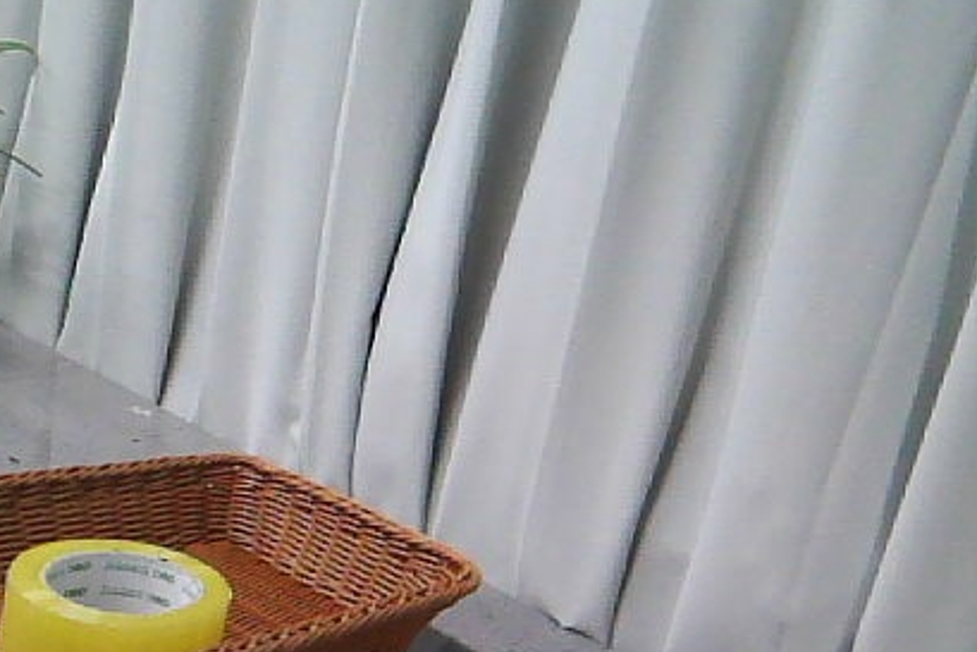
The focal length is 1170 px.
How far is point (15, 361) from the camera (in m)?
1.162
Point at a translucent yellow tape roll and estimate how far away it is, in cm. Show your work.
Location: (156, 619)
Edge pixels: (3, 614), (225, 614)
Span in the image = 225 - 3 = 222 px
Real span ≈ 10.3 cm
Depth = focal length × real span / span in the image = 1170 × 10.3 / 222 = 54.3 cm
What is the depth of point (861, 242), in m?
0.671
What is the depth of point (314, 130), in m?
0.969
